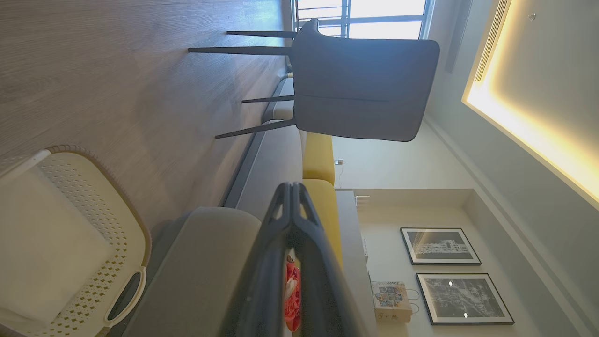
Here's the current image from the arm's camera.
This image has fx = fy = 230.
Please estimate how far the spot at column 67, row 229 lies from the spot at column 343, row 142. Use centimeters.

308.2cm.

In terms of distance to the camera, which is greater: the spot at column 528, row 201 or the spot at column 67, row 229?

The spot at column 528, row 201.

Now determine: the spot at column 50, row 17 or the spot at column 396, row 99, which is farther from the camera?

The spot at column 396, row 99.

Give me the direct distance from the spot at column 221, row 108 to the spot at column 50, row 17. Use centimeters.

78.2cm.

